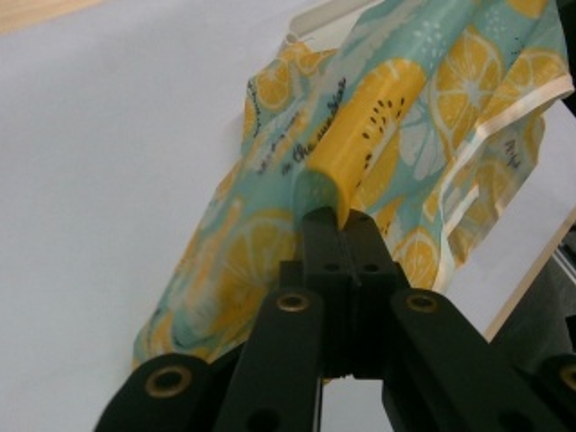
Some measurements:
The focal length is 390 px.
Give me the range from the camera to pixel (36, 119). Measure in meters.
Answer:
0.332 meters
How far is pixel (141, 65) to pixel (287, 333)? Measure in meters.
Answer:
0.379 meters
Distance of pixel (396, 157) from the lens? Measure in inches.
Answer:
5.4 inches
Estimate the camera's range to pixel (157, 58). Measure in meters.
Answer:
0.383 meters
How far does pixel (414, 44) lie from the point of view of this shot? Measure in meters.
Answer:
0.115 meters
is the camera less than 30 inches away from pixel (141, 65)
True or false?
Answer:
true
